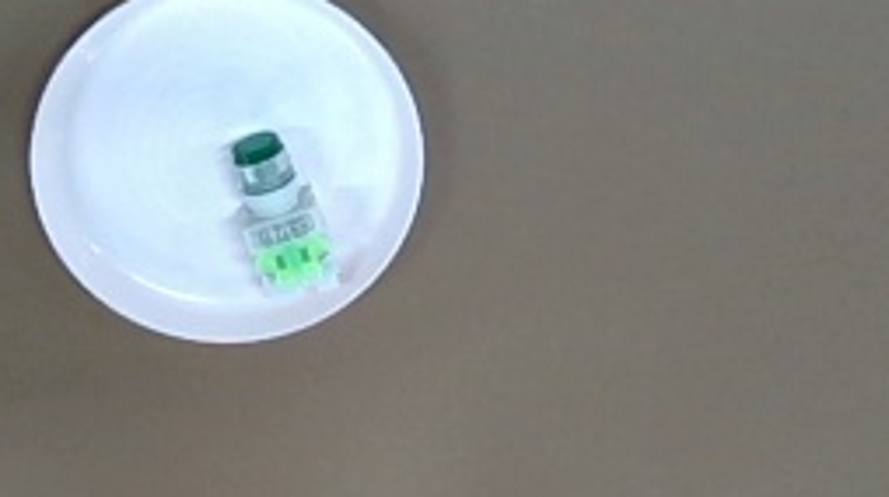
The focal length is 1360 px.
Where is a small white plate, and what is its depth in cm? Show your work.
Location: (204, 61)
Edge pixels: (33, 159), (421, 159)
Apparent size = 421 - 33 = 388 px
Real size ≈ 18.3 cm
Depth = focal length × real size / apparent size = 1360 × 18.3 / 388 = 64.1 cm
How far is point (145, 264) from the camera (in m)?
0.662
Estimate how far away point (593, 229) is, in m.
0.677
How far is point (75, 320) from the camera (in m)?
0.675
